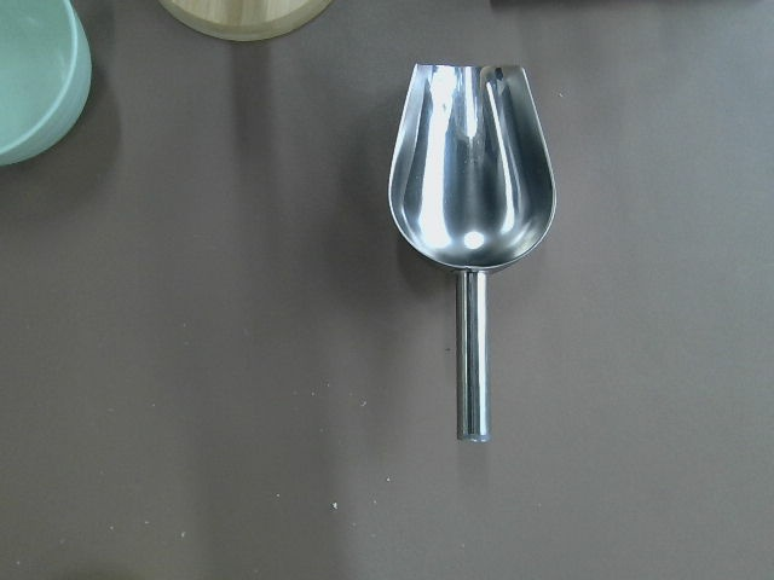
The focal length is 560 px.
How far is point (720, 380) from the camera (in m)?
0.356
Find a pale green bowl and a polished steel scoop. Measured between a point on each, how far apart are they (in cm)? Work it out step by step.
Pale green bowl: at (48, 85), depth ≈ 36.7 cm
Polished steel scoop: at (474, 218), depth ≈ 34.1 cm
Offset across the image ≈ 29.1 cm
Depth offset = 36.7 - 34.1 = 2.6 cm
Distance = sqrt(offset across the image^2 + depth offset^2) = sqrt(29.1^2 + 2.6^2) = 29.2 cm
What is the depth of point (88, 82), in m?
0.347
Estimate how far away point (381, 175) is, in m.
0.370
